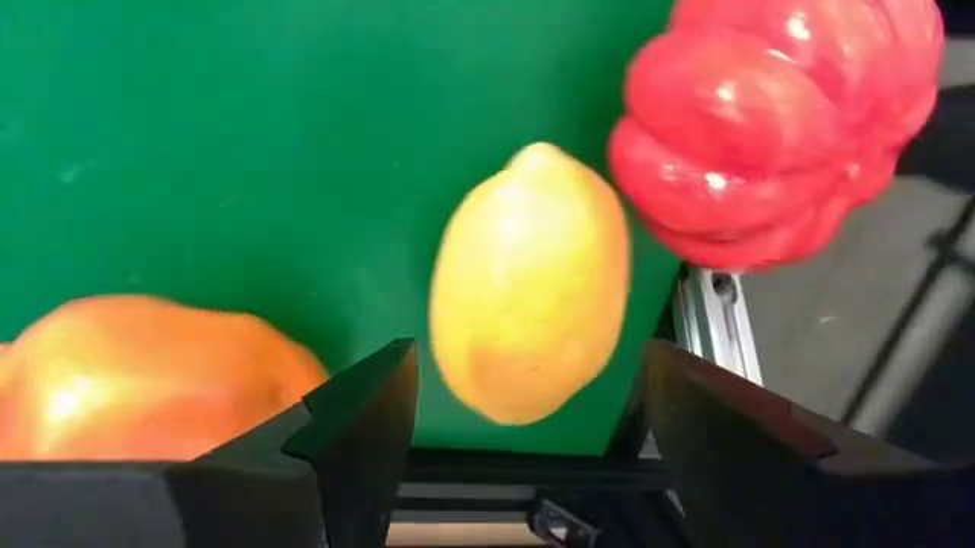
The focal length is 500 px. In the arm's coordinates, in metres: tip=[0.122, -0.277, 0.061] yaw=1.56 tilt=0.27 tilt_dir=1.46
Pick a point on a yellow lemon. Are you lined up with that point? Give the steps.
Yellow lemon: pixel (530, 282)
Spot straight below the gripper: (510, 327)
Error right in the picture ≈ 0.006 m
Error up in the picture ≈ 0.011 m
Picture right, in the arm's axes = (cos(yaw), sin(yaw)) = (cos(1.56), sin(1.56)) = (0.011, 1.000)
Picture up, in the arm's axes = (-sin(yaw), cos(yaw)) = (-1.000, 0.011)
Move = error right × picture right + error up × picture up = 0.006 × (0.011, 1.000) + 0.011 × (-1.000, 0.011) = (-0.011, 0.006) m
New position = tip + move = (0.122, -0.277) + (-0.011, 0.006) = (0.111, -0.271) m
Length of the move = √((-0.011)² + 0.006²) = 0.013 m
Lined up (within 0.02 m)? 0.013 < 0.02, so yes
